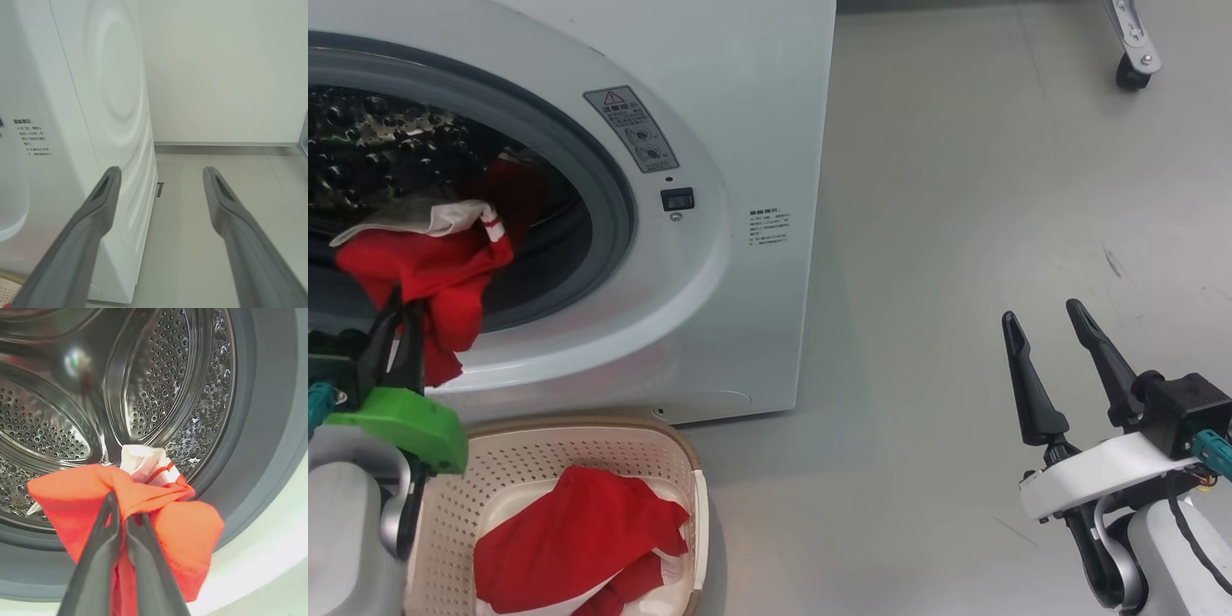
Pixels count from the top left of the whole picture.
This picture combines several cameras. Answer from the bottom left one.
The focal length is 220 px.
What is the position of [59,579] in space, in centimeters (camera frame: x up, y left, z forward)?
(-10.1, 8.0, 17.7)

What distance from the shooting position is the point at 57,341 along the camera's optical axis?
14.60 inches

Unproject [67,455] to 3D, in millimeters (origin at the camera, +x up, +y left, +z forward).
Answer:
(14, 197, 491)

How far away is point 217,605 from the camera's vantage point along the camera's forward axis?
21.5 centimetres

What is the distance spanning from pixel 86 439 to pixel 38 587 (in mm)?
357

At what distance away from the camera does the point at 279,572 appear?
0.200m

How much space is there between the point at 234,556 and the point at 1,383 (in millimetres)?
458

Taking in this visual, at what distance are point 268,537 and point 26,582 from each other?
0.666 feet

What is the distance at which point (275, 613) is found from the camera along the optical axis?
0.243 metres

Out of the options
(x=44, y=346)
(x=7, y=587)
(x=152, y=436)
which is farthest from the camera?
(x=152, y=436)

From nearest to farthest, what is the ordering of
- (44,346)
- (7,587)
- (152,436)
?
(7,587) < (44,346) < (152,436)

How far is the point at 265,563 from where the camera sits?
201 millimetres

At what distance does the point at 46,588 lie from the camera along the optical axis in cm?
16.9

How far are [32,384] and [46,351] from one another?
66mm

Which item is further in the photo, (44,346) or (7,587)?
(44,346)

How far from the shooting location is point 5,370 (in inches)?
14.71

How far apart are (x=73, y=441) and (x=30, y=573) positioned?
0.344 meters

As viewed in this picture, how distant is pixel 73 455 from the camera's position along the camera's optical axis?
19.47 inches

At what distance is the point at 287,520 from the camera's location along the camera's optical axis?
0.181 m

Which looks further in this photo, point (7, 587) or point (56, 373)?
point (56, 373)

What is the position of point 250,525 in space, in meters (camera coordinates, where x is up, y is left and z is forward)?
(-0.048, -0.071, 0.175)

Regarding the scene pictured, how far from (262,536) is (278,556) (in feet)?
0.093
